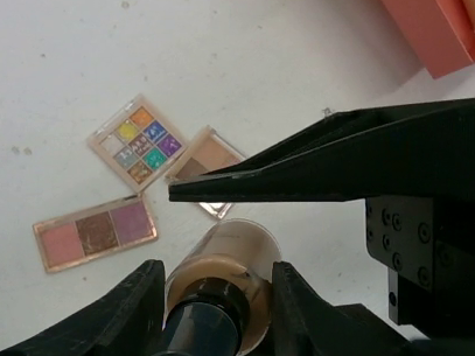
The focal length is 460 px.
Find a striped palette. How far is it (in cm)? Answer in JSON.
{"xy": [96, 234], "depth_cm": 41.7}
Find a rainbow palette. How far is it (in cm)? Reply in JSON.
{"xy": [138, 142], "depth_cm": 43.3}
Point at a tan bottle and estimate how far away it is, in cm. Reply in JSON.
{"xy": [233, 260], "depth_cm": 14.2}
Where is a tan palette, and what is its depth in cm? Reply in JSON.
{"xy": [205, 152], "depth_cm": 44.4}
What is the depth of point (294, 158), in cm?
13.7
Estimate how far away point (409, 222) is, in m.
0.16
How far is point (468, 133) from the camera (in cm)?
9.9
